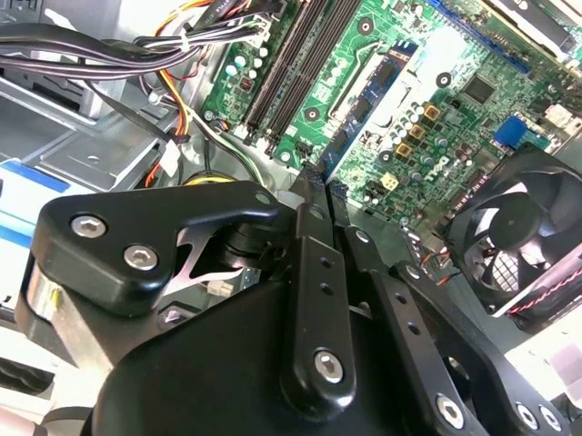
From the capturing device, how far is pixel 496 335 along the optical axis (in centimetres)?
23.7

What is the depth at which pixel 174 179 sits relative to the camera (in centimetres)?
33.0

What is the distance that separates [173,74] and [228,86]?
46mm

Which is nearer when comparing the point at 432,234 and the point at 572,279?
the point at 572,279

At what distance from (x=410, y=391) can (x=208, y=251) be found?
0.07 meters

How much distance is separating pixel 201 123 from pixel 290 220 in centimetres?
19.6

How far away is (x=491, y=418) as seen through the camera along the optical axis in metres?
0.08

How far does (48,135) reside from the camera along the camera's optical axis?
0.608ft

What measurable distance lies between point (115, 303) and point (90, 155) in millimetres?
149

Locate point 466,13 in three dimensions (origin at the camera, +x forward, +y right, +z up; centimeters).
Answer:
(22.3, 11.0, 12.7)

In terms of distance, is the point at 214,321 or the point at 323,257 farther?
the point at 323,257

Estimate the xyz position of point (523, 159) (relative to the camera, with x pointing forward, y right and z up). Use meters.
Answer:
(0.248, 0.162, 0.039)

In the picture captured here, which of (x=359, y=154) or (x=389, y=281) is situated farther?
(x=359, y=154)

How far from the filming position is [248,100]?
28.9cm

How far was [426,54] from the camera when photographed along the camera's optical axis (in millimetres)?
270

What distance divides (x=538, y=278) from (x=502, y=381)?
149 mm

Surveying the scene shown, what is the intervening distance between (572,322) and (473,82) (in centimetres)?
18.2

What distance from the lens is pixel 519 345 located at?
0.697 ft

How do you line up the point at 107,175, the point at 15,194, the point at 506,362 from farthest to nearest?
1. the point at 107,175
2. the point at 15,194
3. the point at 506,362

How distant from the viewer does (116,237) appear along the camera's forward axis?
0.07 metres

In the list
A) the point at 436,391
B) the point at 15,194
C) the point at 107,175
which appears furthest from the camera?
the point at 107,175

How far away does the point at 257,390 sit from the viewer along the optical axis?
61mm

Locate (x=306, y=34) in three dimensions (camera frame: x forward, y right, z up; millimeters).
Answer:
(260, 13, 132)
